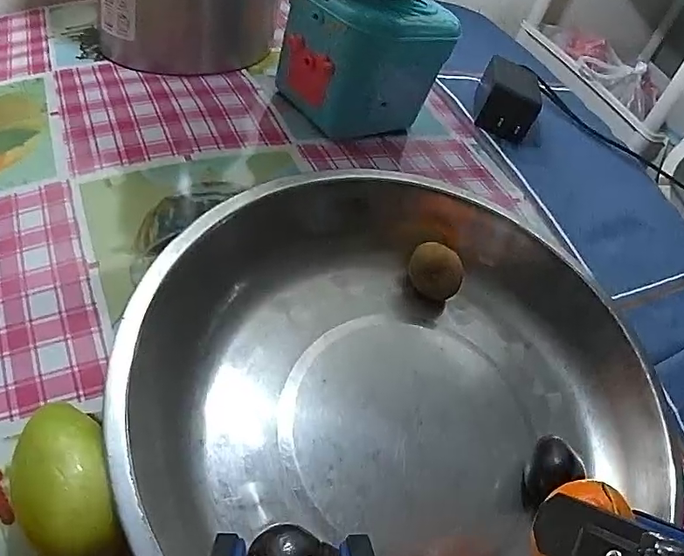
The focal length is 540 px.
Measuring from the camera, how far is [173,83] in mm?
319

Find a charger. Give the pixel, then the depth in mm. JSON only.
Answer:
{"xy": [508, 99], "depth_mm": 352}

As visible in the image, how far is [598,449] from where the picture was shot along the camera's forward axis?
8.67 inches

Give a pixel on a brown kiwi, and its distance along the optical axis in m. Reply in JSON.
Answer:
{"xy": [436, 269], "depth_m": 0.242}

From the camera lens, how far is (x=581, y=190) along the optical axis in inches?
14.46

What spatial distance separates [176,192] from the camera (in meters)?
0.25

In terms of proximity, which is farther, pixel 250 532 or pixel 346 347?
pixel 346 347

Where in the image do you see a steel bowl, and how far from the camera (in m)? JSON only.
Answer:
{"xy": [601, 313], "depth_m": 0.242}

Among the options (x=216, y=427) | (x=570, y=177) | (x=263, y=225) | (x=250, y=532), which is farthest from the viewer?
(x=570, y=177)

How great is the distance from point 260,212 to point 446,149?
171 mm

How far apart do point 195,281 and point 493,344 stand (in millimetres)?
139

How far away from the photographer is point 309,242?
238mm

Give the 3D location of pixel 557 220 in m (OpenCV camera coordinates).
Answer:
(0.139, -0.043, 0.330)

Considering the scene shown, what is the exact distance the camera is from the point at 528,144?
0.38 meters

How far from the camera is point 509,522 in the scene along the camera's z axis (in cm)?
19.2

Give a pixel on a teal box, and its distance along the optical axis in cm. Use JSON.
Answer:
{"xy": [364, 64], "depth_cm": 27.1}

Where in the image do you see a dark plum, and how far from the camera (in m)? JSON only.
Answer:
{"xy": [552, 466], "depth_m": 0.189}

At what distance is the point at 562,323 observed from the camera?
0.822ft

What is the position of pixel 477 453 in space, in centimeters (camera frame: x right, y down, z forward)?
(5.7, 7.0, 20.8)

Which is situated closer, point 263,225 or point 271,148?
point 263,225

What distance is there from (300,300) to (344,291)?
0.071ft

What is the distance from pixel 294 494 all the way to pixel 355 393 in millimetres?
49
